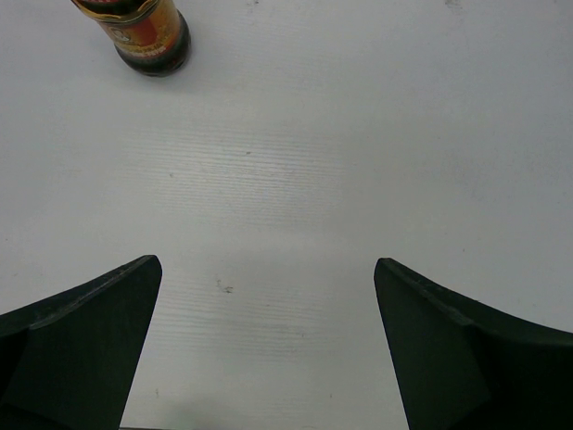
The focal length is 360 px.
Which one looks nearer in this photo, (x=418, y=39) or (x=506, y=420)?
(x=506, y=420)

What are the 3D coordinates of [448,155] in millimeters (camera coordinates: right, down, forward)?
(159, -59, 358)

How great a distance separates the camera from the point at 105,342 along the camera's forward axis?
0.102 m

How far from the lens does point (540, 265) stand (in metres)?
0.363

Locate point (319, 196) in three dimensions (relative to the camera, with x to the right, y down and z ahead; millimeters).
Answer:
(31, -17, 346)

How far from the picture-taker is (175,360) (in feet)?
1.087

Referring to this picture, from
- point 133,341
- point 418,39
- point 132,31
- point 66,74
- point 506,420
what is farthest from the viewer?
point 418,39

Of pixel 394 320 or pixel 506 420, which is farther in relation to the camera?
pixel 394 320

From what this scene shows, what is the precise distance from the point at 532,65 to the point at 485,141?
9.3cm

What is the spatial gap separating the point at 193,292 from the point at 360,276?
158 millimetres

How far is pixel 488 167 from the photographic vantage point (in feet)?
1.185

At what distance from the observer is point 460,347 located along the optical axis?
0.081m

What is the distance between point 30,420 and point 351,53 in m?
0.362

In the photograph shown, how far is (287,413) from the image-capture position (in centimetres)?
33.9

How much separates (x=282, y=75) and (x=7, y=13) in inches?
10.04

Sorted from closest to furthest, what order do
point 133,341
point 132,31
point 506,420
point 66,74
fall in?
point 506,420 < point 133,341 < point 132,31 < point 66,74

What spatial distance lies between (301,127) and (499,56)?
0.213 m

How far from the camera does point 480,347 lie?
0.238ft

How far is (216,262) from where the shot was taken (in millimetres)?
337

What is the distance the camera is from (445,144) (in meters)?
0.358

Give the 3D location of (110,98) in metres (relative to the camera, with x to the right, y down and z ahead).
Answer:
(-0.162, -0.108, 0.332)

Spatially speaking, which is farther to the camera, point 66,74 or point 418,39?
point 418,39

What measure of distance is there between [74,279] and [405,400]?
1.031ft
